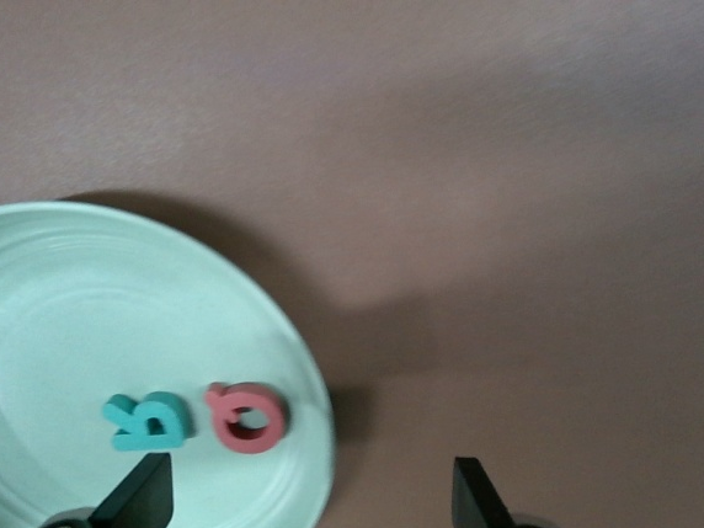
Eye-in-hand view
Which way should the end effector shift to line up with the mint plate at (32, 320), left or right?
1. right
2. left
2
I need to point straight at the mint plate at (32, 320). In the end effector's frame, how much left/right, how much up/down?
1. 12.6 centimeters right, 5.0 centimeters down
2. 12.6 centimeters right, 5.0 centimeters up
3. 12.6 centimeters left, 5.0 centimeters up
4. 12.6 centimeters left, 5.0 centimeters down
3
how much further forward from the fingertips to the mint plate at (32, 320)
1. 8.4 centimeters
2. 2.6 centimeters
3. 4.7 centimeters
3
